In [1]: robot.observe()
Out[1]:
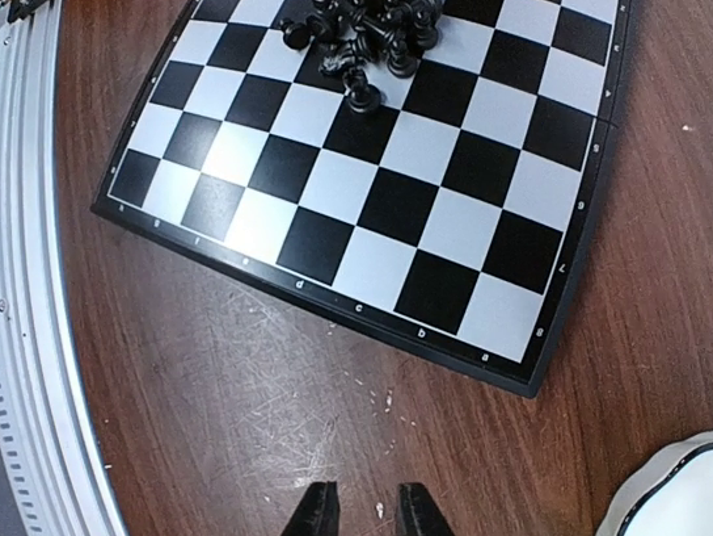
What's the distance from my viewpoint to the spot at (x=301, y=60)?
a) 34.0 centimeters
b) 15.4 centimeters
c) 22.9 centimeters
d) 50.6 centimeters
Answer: c)
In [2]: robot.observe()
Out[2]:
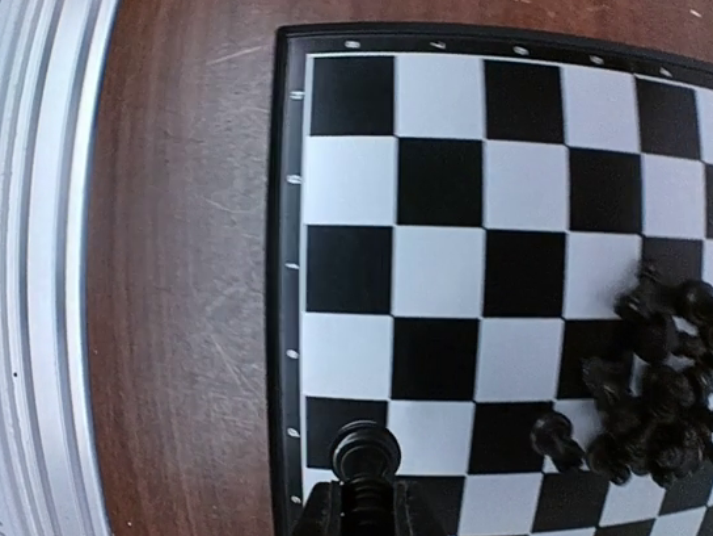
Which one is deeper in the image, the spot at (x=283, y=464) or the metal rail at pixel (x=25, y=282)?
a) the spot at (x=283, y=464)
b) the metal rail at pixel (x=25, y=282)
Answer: b)
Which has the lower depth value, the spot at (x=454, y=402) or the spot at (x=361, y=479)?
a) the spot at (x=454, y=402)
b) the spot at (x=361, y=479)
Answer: b)
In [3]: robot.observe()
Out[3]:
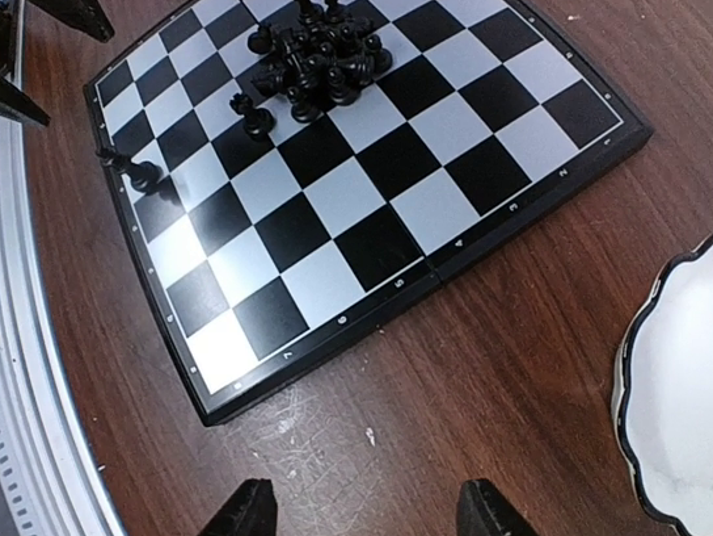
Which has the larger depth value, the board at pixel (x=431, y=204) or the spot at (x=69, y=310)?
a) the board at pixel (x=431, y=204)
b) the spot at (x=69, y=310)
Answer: b)
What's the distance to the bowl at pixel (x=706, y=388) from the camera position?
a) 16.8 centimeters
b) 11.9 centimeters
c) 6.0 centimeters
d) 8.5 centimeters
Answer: a)
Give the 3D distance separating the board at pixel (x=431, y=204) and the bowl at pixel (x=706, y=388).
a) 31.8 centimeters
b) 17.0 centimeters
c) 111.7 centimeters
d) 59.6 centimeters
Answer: b)
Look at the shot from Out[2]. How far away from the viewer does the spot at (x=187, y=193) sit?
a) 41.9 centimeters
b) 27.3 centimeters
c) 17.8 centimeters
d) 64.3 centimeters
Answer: c)
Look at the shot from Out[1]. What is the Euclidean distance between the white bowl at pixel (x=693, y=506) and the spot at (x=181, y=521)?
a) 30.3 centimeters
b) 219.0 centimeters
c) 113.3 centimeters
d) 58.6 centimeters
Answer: a)
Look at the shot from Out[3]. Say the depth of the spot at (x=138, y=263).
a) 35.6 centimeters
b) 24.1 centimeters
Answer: b)
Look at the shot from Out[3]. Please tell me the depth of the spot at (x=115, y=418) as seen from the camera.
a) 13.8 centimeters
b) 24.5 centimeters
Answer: b)
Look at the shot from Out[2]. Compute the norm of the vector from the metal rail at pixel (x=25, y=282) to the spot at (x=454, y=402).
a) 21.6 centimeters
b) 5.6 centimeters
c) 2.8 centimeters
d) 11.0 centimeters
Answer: a)
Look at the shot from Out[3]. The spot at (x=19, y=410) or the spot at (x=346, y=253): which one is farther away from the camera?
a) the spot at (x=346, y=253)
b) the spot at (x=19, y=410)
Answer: b)
